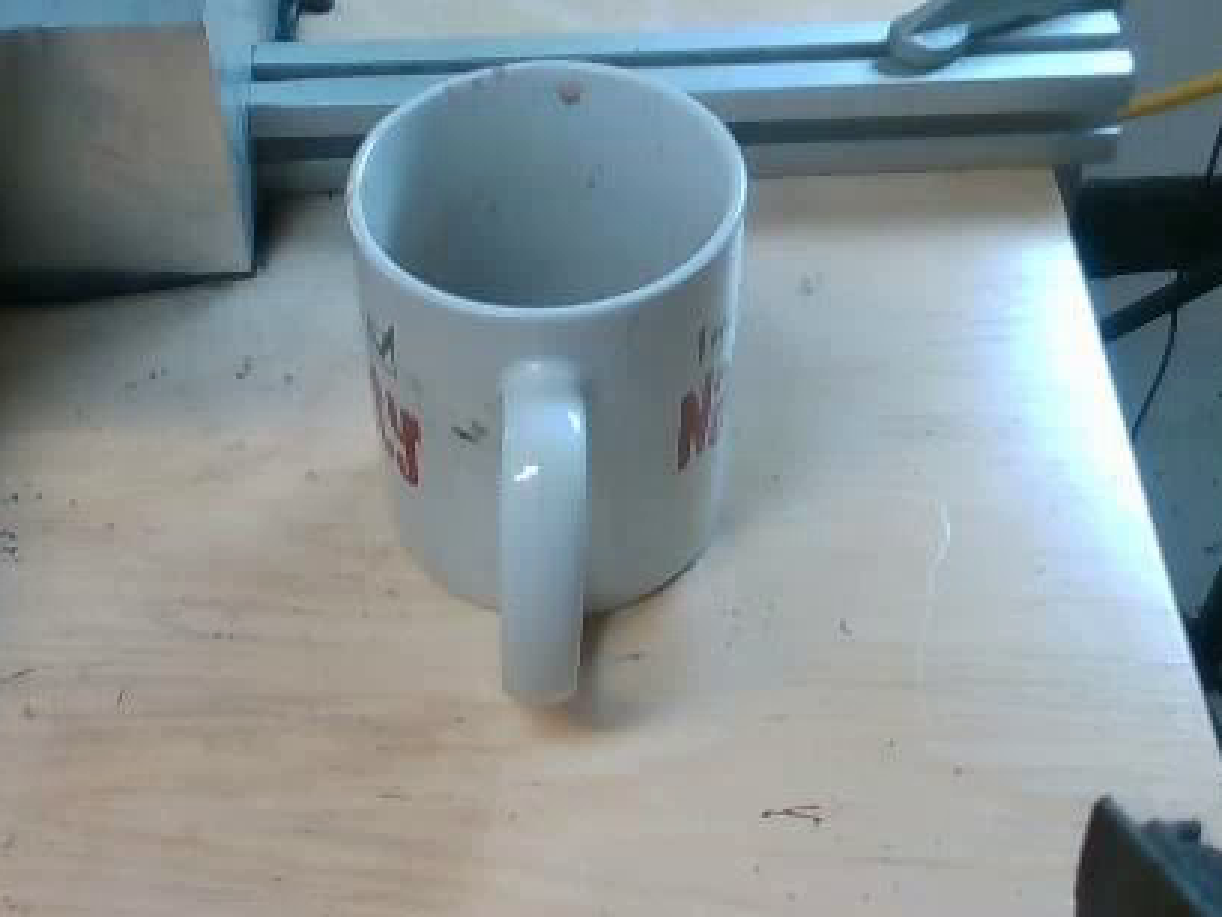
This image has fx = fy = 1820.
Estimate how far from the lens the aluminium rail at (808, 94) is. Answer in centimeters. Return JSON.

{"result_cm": 49.8}

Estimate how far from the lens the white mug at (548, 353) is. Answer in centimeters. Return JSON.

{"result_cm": 35.9}

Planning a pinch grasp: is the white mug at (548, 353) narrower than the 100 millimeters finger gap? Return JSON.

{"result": true}

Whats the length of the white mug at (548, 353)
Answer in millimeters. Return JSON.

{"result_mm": 142}

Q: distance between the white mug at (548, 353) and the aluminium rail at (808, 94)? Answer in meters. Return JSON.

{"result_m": 0.182}

